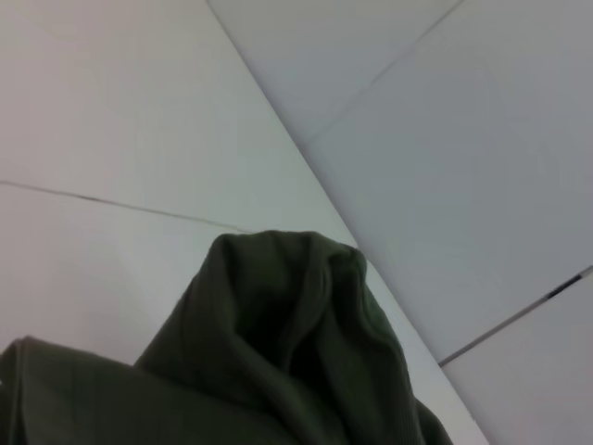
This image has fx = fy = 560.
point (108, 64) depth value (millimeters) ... 567
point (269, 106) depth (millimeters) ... 906
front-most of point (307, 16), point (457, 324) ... point (457, 324)
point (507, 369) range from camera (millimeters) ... 697
